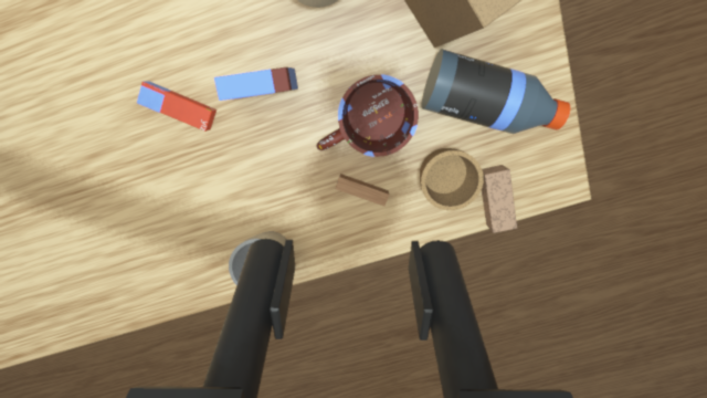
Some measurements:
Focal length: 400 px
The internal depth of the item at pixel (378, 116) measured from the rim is 2.2 in.
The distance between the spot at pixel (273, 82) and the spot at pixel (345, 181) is 5.2 in.
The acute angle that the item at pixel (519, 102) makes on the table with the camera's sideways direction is 15°.
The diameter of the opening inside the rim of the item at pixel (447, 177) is 2.2 in.
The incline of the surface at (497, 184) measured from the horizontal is 0°.
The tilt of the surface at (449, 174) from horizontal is 0°.
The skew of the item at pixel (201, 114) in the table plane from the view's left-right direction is 23°.
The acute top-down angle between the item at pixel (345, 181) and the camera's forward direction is 74°.
